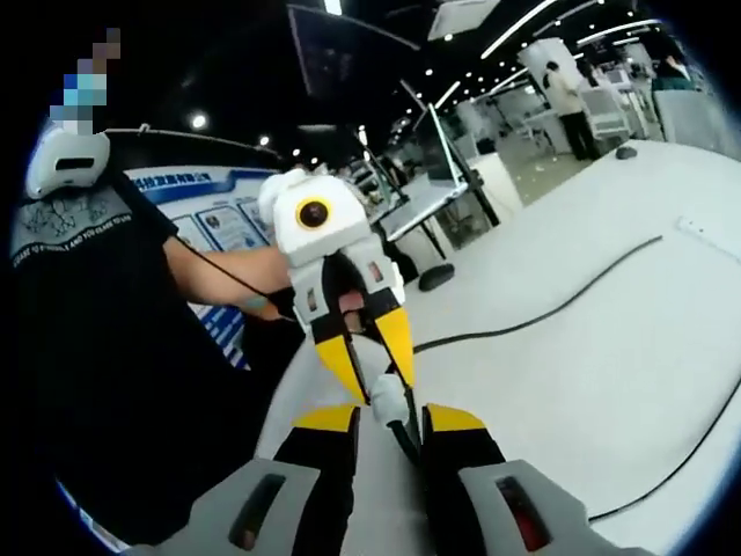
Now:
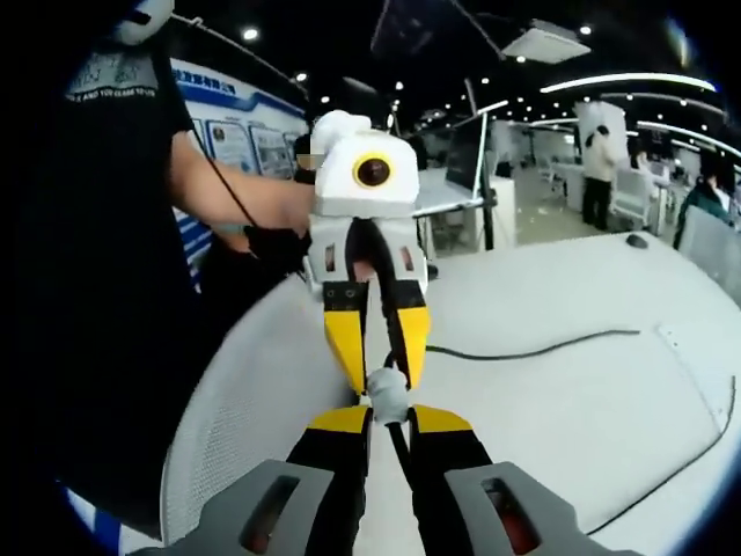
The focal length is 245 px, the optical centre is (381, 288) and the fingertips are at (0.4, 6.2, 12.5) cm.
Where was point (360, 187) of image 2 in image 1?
[309, 231]
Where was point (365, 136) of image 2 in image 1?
[296, 186]
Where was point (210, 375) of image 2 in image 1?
[266, 430]
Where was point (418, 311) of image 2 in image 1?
[394, 313]
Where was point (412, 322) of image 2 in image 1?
[390, 326]
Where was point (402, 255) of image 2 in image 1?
[370, 270]
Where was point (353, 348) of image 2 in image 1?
[344, 366]
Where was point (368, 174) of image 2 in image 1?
[310, 217]
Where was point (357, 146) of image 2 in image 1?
[292, 198]
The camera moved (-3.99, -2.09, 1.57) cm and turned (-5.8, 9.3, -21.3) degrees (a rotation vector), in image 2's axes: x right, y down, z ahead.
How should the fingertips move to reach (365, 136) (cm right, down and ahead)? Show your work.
Same point in image 1: (296, 186)
Lens distortion: noticeable, but triangulation still works here
With the camera's turn undone = (296, 186) rotated by (5.8, -9.3, 21.3) degrees = (297, 113)
Parallax in x = 297 - 365 = -68 px
Pixels from centre = 297 - 381 = -84 px
Depth = (focal length · move right - pixels from centre · move ahead) / parallax = (245 · (-3.99) - (-84) · 1.57) / (-68) = (-977.55 - (-131.88)) / (-68) = -845.67 / (-68) = 12.4 cm
Right of the camera ≈ -1.0 cm
Down from the camera ≈ -8.9 cm
Offset = (right, down, depth) - fingertips = (-1.0, -8.9, 12.4) - (0.4, 6.2, 12.5) = (-1.4, -15.1, -0.1) cm
Between the fingers? no
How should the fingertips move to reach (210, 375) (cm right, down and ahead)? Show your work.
Same point in image 1: (266, 430)
Lens distortion: noticeable, but triangulation still works here
With the camera's turn undone = (266, 430) rotated by (5.8, -9.3, 21.3) degrees = (176, 352)
Parallax in x = 176 - 210 = -34 px
Pixels from centre = 176 - 381 = -205 px
Depth = (focal length · move right - pixels from centre · move ahead) / parallax = (245 · (-3.99) - (-205) · 1.57) / (-34) = (-977.55 - (-321.85)) / (-34) = -655.7 / (-34) = 19.3 cm
Right of the camera ≈ -17.5 cm
Down from the camera ≈ 8.9 cm
Offset = (right, down, depth) - fingertips = (-17.5, 8.9, 19.3) - (0.4, 6.2, 12.5) = (-17.9, 2.7, 6.8) cm
Between the fingers? no
